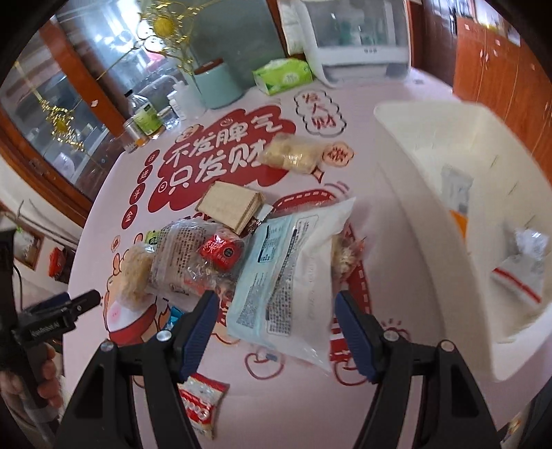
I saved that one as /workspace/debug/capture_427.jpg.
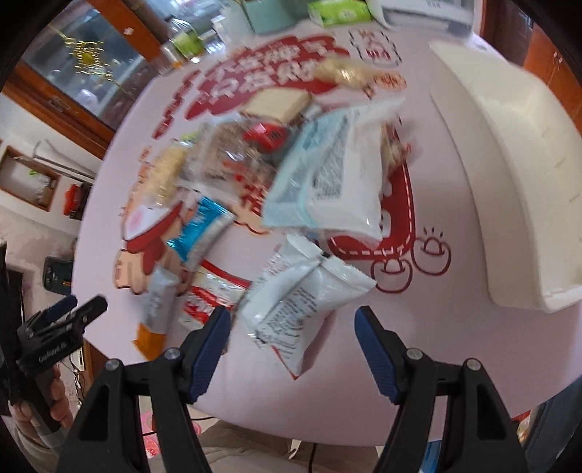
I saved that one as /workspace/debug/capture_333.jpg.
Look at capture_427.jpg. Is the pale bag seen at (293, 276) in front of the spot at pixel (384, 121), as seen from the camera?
Yes.
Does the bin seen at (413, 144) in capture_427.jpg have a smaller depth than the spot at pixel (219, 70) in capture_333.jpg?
Yes.
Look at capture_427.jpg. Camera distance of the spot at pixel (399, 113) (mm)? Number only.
196
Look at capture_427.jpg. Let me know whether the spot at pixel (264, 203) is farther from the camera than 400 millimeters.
No.
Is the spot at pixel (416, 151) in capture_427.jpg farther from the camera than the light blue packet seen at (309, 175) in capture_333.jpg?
Yes.
